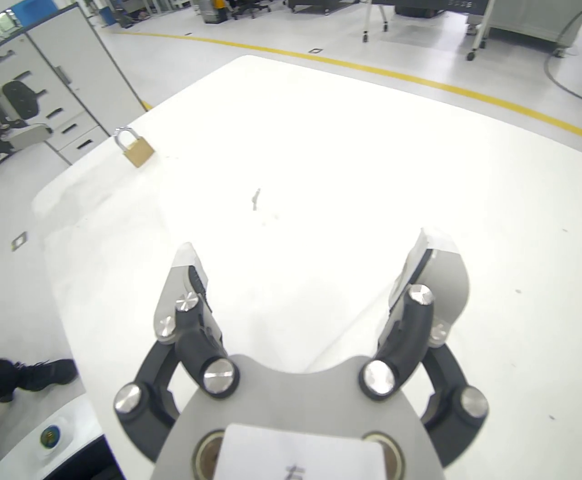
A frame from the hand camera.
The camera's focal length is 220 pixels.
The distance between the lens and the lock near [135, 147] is thirty-five centimetres.
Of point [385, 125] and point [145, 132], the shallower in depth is point [385, 125].
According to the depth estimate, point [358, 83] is forty centimetres from the camera.
